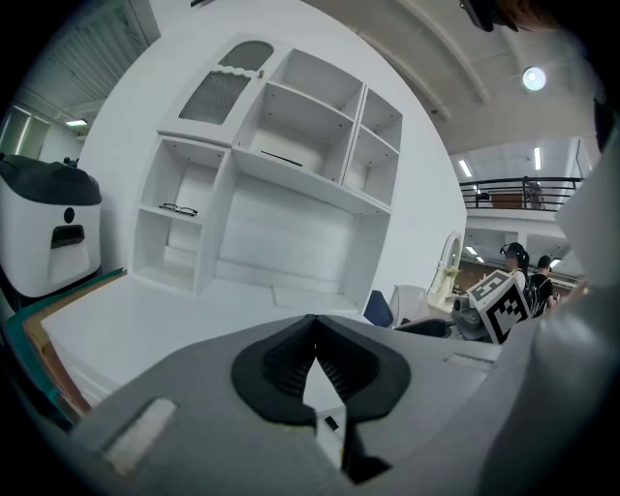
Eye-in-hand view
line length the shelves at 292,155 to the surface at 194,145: 45.4 centimetres
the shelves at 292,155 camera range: 67.6 centimetres
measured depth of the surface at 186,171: 52.4 centimetres
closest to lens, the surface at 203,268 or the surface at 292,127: The surface at 203,268
